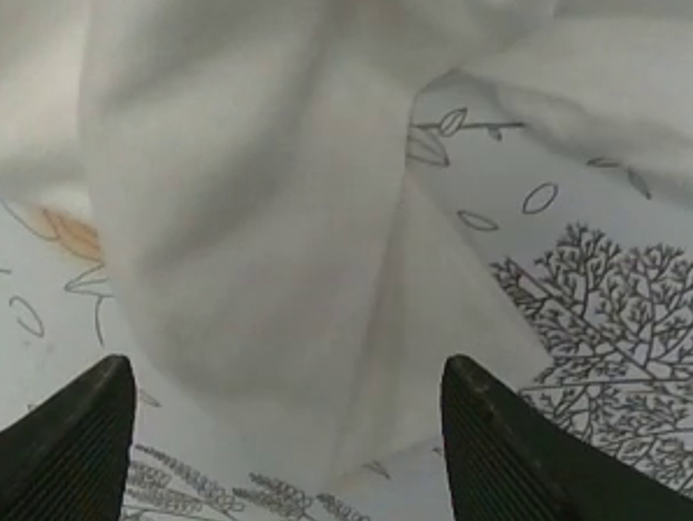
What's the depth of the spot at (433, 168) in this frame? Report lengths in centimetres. ~17.2 centimetres
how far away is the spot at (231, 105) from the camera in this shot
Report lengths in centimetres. ~15.9 centimetres
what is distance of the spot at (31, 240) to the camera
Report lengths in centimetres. ~19.5 centimetres
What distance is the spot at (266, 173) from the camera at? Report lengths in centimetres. ~16.8 centimetres
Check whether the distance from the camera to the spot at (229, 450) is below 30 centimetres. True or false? True
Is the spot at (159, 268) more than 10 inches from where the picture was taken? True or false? False
